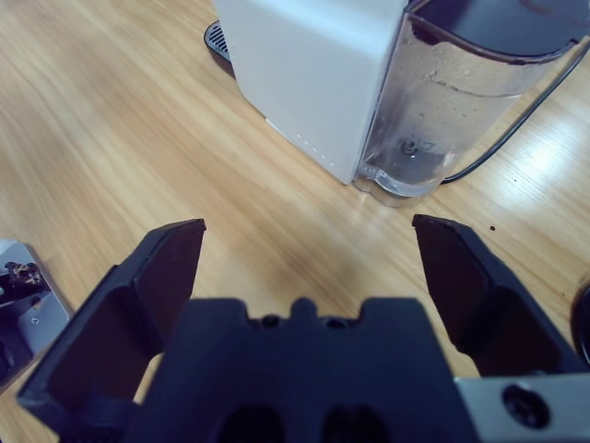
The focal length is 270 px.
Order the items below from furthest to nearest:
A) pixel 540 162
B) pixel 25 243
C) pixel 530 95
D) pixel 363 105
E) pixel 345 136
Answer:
pixel 530 95 → pixel 540 162 → pixel 25 243 → pixel 345 136 → pixel 363 105

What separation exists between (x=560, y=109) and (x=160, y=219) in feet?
1.55

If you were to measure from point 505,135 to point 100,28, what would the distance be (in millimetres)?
550

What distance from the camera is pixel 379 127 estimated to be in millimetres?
202

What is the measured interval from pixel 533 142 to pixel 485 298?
33.0 cm

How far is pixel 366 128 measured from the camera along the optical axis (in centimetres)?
20.5

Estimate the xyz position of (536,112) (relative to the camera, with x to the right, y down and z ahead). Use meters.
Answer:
(0.273, -0.144, 0.314)

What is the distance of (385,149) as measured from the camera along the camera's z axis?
21.5 centimetres

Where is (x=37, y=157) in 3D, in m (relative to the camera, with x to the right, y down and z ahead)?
(-0.304, -0.089, 0.306)

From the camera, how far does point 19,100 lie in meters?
0.34

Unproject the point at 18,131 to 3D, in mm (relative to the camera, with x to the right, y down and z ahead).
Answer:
(-345, -126, 320)

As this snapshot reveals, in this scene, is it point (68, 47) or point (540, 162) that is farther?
point (68, 47)

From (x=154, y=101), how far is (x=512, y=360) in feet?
1.31

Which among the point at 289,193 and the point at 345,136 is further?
the point at 289,193

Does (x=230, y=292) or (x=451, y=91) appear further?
(x=230, y=292)

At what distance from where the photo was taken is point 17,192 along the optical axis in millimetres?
292

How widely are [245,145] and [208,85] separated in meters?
0.10

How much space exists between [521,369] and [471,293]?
2.1 cm

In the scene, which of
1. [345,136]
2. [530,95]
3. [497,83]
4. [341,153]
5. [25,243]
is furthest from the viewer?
[530,95]

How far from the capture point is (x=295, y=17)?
0.565 ft

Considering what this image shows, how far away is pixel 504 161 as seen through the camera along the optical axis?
0.962ft

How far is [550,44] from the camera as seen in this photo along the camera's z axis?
119 mm

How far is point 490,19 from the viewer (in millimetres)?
125
